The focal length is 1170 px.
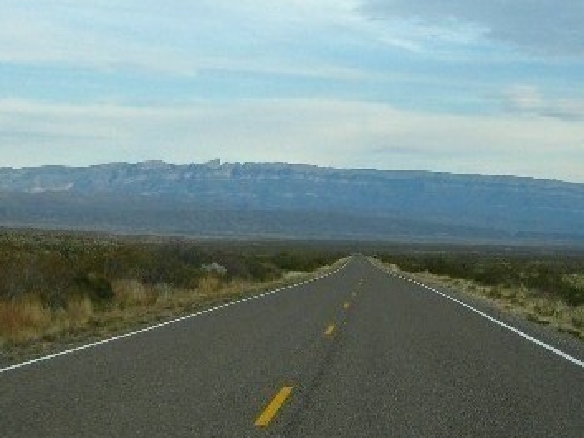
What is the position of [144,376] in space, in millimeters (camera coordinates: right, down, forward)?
(-1850, 1976, 14670)

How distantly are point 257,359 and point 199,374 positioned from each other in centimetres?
211

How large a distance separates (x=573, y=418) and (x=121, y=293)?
71.9 feet

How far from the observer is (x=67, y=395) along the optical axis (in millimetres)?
12757

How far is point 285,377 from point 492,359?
13.1 ft

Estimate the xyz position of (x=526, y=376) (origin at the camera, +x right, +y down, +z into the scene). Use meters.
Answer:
(3.04, 2.04, 15.24)

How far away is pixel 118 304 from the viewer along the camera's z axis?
3020cm

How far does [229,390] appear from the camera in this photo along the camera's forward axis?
13376 mm

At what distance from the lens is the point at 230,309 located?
29.8m

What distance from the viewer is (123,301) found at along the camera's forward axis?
30.9 m

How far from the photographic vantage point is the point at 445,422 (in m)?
11.3

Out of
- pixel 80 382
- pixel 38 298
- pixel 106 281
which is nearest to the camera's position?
pixel 80 382

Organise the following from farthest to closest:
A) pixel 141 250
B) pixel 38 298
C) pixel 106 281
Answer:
pixel 141 250, pixel 106 281, pixel 38 298

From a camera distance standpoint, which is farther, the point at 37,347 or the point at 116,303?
the point at 116,303

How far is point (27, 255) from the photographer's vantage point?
32.6 m

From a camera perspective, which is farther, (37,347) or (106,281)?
(106,281)

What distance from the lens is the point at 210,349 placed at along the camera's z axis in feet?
60.1

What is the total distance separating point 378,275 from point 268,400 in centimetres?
4847

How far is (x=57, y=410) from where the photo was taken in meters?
11.7

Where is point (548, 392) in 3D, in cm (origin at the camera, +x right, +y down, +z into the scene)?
(296, 201, 1359)

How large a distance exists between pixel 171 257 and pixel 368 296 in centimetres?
1705

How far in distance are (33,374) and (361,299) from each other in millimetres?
20123
